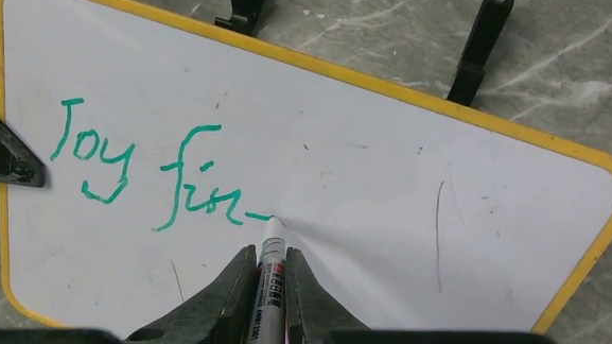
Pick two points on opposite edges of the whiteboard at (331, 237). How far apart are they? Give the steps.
Physical span ≈ 27.9 cm
Edge pixels: (25, 142), (560, 308)
Apparent span = √((560 - 25)² + (308 - 142)²) = 560 px
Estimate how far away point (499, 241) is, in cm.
18.4
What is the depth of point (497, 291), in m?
0.191
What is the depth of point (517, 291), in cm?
18.9
